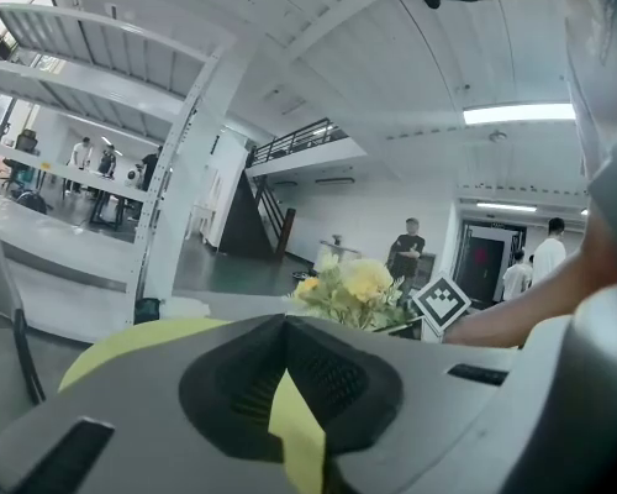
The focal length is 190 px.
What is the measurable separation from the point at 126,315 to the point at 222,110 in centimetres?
160.4

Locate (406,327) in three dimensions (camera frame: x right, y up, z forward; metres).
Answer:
(0.145, -0.121, 0.257)

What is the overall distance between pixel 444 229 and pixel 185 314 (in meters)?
3.977

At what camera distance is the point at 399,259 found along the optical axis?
2735 mm

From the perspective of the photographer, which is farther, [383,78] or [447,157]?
[447,157]

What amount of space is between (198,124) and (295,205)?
4.832 meters

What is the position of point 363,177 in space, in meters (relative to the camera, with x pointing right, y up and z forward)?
(1.418, 1.727, 4.424)

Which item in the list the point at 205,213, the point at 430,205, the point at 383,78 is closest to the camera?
the point at 383,78

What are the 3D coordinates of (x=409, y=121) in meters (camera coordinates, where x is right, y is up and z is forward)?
(1.465, 1.692, 2.112)

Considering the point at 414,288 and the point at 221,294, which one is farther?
the point at 414,288

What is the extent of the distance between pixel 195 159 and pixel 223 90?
0.660 metres

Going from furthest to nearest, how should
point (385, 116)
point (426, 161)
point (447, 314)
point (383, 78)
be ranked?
1. point (426, 161)
2. point (385, 116)
3. point (383, 78)
4. point (447, 314)

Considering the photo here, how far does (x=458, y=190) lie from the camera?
3.462 meters

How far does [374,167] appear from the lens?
3862mm

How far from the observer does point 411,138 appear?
97.47 inches

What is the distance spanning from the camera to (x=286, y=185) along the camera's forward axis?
20.108ft

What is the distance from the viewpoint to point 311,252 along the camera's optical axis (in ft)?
17.119

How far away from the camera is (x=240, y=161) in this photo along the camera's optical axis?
3252 millimetres

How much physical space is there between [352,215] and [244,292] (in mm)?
3338

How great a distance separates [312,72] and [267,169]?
382.6cm

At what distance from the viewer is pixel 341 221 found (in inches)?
185.74

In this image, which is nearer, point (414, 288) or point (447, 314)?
point (447, 314)

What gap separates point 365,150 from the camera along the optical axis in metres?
2.788
